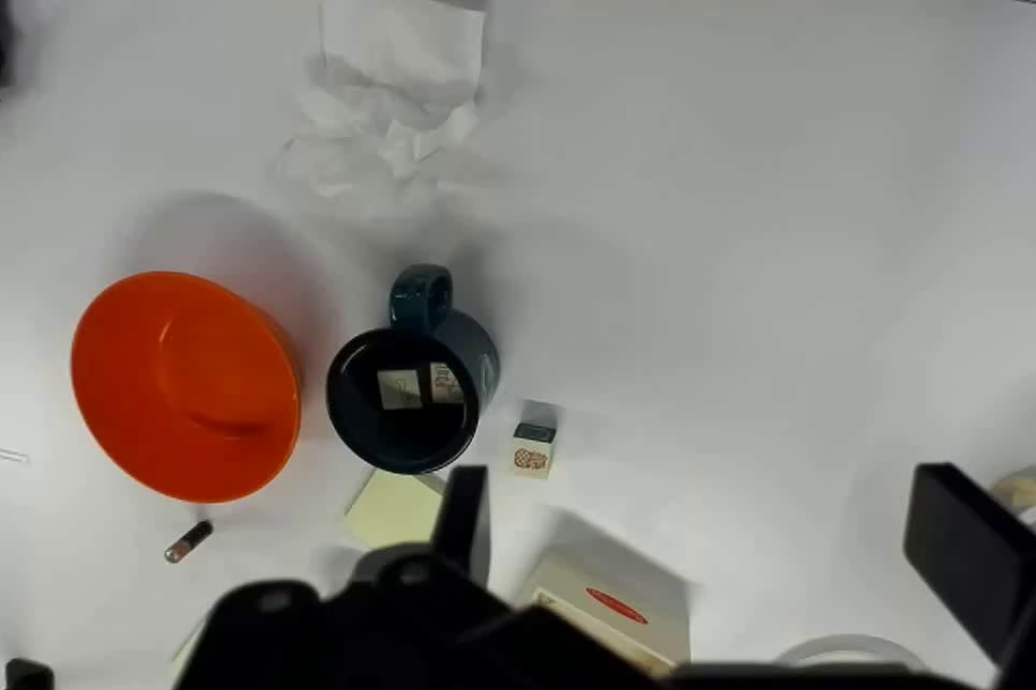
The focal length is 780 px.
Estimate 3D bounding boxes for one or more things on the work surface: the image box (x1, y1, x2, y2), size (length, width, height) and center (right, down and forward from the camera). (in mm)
orange bowl: [72, 272, 301, 504], [176, 145, 60], [-251, 30, 620] mm

